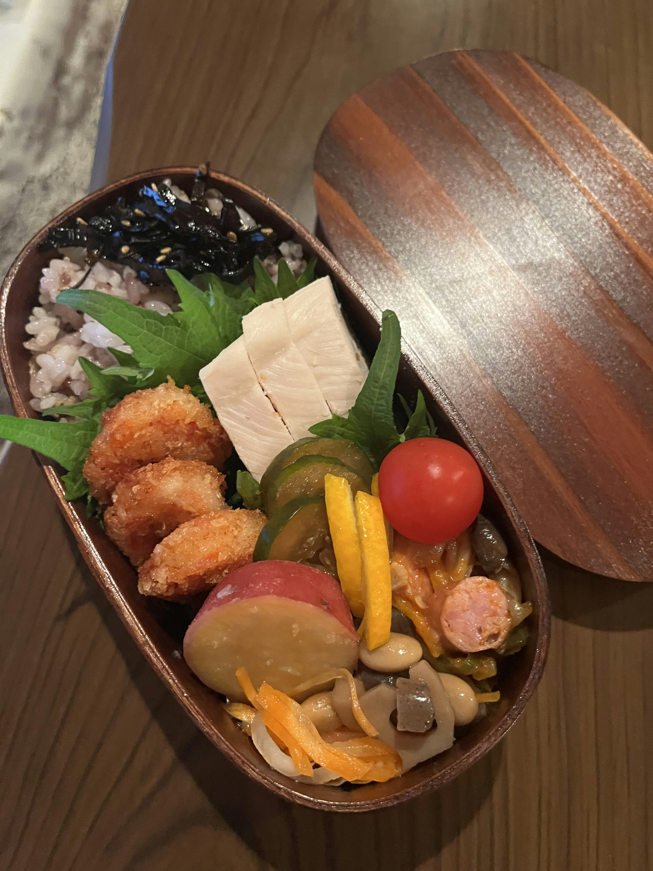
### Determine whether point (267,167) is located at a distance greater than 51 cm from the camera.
Nope.

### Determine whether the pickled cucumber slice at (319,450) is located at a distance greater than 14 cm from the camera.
Yep.

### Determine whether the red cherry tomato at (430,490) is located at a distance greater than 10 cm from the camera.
Yep.

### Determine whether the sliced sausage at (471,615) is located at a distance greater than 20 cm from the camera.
Nope.

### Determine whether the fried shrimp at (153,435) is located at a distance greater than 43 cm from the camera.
Nope.

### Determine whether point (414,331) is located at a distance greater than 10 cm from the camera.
Yep.

